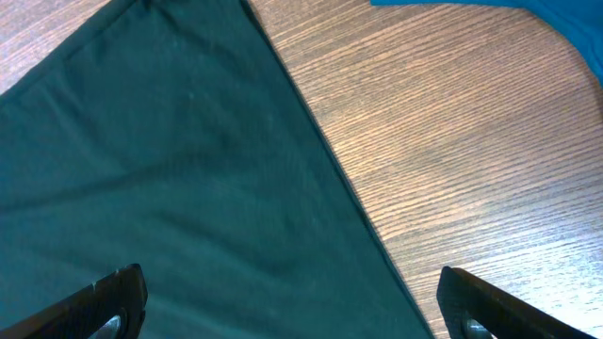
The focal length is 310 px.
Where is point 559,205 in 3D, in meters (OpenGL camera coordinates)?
(0.169, -0.024, -0.196)

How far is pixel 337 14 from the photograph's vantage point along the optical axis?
214 mm

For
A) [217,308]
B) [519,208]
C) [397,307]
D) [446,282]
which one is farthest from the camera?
[217,308]

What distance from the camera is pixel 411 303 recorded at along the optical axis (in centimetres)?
22.1

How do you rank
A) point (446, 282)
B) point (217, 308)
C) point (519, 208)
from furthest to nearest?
point (217, 308) > point (519, 208) > point (446, 282)

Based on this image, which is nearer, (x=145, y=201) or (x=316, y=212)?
(x=316, y=212)

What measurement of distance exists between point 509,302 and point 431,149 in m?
0.153

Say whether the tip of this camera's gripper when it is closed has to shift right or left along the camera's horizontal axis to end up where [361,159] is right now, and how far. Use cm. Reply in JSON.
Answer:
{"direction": "right", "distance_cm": 4.5}

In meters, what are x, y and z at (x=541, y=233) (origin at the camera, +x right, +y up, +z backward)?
(0.160, -0.043, -0.200)

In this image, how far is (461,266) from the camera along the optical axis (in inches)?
8.34

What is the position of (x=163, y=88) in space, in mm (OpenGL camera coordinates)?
(-110, 65, -247)

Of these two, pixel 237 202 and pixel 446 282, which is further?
pixel 237 202

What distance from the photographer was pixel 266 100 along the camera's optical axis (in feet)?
0.755

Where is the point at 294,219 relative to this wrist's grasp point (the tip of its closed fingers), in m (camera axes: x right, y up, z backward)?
(-0.003, -0.004, -0.139)

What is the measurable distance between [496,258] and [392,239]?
69 millimetres

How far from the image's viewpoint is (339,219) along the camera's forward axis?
0.226 meters

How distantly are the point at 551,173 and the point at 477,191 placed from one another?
0.046 meters

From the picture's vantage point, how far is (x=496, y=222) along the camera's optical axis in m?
0.205

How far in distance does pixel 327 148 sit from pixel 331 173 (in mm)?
19

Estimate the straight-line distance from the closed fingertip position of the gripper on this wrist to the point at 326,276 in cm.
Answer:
14.7

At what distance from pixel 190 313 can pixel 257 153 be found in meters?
0.150

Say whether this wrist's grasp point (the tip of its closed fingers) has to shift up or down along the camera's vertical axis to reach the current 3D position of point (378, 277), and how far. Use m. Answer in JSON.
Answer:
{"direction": "down", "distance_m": 0.045}

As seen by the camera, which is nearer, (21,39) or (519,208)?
(519,208)

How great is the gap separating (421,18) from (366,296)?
200 mm

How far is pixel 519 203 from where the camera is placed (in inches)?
7.91

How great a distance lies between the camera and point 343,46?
0.215 m

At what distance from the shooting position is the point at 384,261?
22.2 centimetres
